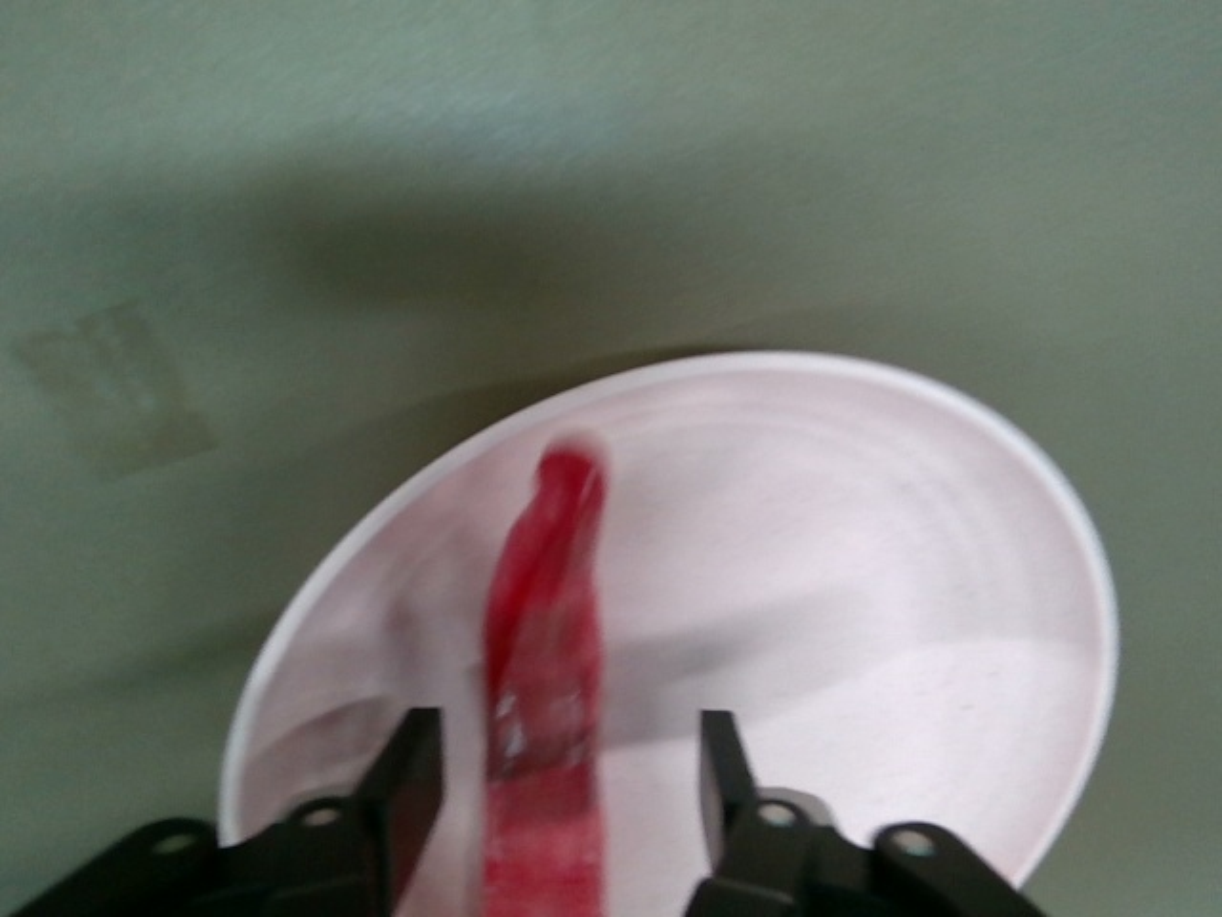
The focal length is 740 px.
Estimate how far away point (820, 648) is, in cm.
18.3
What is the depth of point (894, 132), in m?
0.15
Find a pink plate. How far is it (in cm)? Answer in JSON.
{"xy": [860, 593], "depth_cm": 17.9}
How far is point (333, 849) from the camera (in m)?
0.10
